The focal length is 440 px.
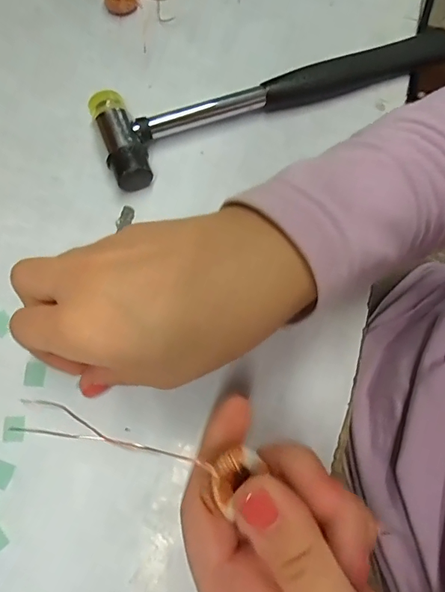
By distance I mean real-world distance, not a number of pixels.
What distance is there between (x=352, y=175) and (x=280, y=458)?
11.5 cm

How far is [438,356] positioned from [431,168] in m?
0.156

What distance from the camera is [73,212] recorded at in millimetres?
258

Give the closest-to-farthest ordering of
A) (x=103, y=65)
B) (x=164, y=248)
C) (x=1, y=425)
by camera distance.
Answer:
(x=164, y=248)
(x=1, y=425)
(x=103, y=65)

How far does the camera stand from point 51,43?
29.0cm

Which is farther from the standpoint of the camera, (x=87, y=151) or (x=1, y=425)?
(x=87, y=151)

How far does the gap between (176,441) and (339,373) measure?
0.093 m

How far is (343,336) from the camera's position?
24.4 cm

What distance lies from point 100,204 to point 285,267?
143 millimetres

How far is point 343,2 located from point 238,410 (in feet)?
0.966

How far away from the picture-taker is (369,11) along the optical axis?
307 millimetres

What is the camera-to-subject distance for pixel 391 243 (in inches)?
7.07

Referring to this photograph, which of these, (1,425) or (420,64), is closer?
(1,425)

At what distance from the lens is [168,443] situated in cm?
22.7

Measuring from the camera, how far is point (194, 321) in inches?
6.39

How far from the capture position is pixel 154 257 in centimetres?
17.1

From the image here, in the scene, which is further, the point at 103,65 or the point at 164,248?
the point at 103,65

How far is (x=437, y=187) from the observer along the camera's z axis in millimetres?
185

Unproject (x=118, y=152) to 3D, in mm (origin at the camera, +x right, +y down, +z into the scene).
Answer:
(-59, -81, 244)

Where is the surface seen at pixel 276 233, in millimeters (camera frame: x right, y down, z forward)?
(20, -23, 162)

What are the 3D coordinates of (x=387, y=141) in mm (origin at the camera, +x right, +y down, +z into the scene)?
(72, -67, 189)

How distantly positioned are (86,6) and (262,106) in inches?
5.94

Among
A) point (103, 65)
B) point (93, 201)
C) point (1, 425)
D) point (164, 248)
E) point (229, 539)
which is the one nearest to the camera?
point (229, 539)
